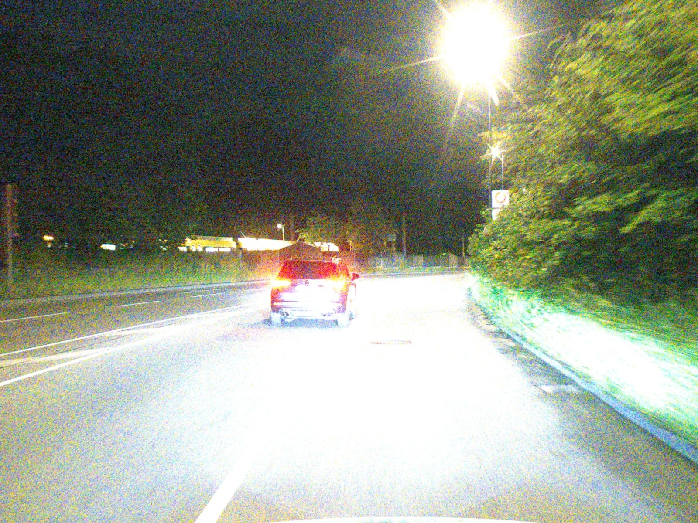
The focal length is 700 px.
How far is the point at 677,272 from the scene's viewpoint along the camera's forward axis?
954cm

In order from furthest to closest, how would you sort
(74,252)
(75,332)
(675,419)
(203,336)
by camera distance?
(74,252)
(75,332)
(203,336)
(675,419)

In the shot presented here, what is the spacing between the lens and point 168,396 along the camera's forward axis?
8.21 meters

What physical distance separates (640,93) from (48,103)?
64454mm

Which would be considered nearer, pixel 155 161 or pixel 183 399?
pixel 183 399

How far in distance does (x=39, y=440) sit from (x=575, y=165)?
25.6ft

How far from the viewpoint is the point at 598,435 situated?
20.8ft

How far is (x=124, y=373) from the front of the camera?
994 cm

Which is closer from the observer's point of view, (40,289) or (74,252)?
(40,289)

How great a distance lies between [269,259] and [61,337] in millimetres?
39480

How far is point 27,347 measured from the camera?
42.1 ft

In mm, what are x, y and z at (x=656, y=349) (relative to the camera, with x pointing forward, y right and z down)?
(6323, 2802, 768)

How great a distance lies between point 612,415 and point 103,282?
84.4ft

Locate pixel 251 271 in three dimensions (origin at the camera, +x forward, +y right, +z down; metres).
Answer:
(46.57, -6.36, 0.61)

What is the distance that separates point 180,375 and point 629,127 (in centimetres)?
653

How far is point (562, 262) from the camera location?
11.0m

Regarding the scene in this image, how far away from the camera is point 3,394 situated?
8.60 metres

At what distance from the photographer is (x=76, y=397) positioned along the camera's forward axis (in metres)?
8.19

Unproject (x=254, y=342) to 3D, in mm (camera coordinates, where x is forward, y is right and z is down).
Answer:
(13547, -1802, 1475)

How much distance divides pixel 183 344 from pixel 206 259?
32873mm

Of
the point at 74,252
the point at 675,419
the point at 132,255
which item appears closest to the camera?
the point at 675,419

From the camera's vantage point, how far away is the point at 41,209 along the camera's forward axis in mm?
30998

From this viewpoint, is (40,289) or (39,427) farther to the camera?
(40,289)
